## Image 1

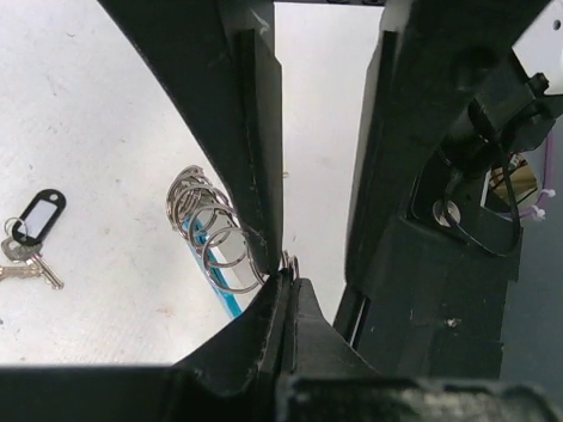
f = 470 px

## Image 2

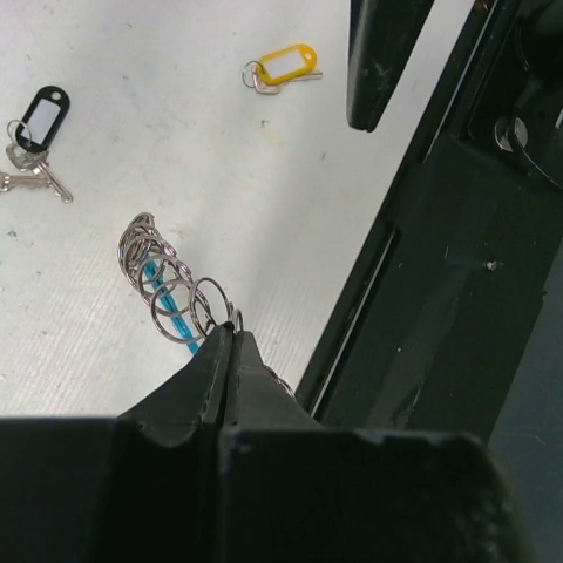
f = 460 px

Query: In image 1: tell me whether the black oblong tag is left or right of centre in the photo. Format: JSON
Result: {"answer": "left"}
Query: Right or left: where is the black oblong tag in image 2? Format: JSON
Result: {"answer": "left"}
